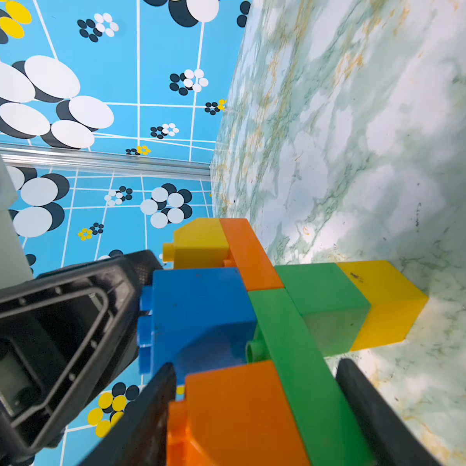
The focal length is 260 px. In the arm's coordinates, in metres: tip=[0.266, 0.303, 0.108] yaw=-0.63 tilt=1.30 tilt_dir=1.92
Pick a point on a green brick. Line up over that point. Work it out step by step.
Green brick: at (332, 306)
Going straight down, the gripper lands at: (446, 347)
Offset right in the image ≈ -0.003 m
Offset up in the image ≈ 0.021 m
Image right, in the arm's axes = (cos(yaw), sin(yaw)) = (cos(-0.63), sin(-0.63)) = (0.808, -0.589)
Image up, in the arm's axes = (-sin(yaw), cos(yaw)) = (0.589, 0.808)
Move = offset right × image right + offset up × image up = -0.003 × (0.808, -0.589) + 0.021 × (0.589, 0.808) = (0.010, 0.019) m
Target = tip + move = (0.266, 0.303) + (0.010, 0.019) = (0.276, 0.322) m
Length of the move = √(0.010² + 0.019²) = 0.021 m
Lined up to begin with (within 0.02 m)? 0.021 ≥ 0.02, so no
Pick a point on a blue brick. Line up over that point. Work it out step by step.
Blue brick: at (195, 332)
Going straight down, the gripper lands at: (446, 347)
Offset right in the image ≈ 0.000 m
Offset up in the image ≈ 0.016 m
Image right, in the arm's axes = (cos(yaw), sin(yaw)) = (cos(-0.63), sin(-0.63)) = (0.808, -0.589)
Image up, in the arm's axes = (-sin(yaw), cos(yaw)) = (0.589, 0.808)
Move = offset right × image right + offset up × image up = 0.000 × (0.808, -0.589) + 0.016 × (0.589, 0.808) = (0.009, 0.013) m
Target = tip + move = (0.266, 0.303) + (0.009, 0.013) = (0.275, 0.316) m
Length of the move = √(0.009² + 0.013²) = 0.016 m
Lined up to begin with (within 0.02 m)? 0.016 < 0.02, so yes
